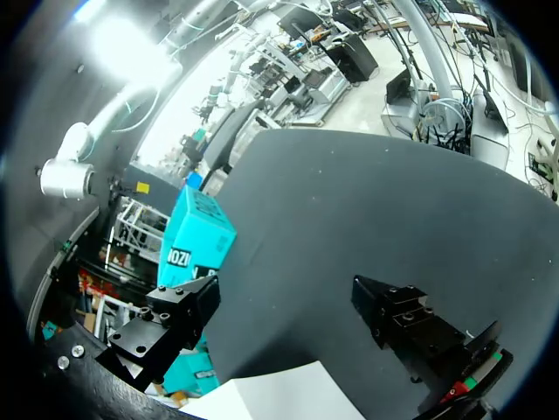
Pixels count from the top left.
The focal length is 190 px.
Q: Does pixel 175,205 lie farther from the camera than pixel 417,284?
A) Yes B) No
A: A) Yes
Q: Does pixel 347,108 or pixel 287,248 sit farther from the camera?
A) pixel 287,248 B) pixel 347,108
A: B) pixel 347,108
Q: Work out how much farther pixel 270,67 lies from the camera than pixel 265,126 does.
A) 9.0 metres B) 4.6 metres C) 1.2 metres D) 2.4 metres
A: C) 1.2 metres
Q: Find the distance between pixel 175,205 and pixel 271,335.
A) 8.4 metres B) 1.9 metres C) 4.0 metres D) 17.9 metres
A: B) 1.9 metres
Q: Measure the straight-line distance from pixel 287,248 to pixel 347,108.
A) 3.1 metres B) 5.3 metres C) 1.9 metres
A: C) 1.9 metres
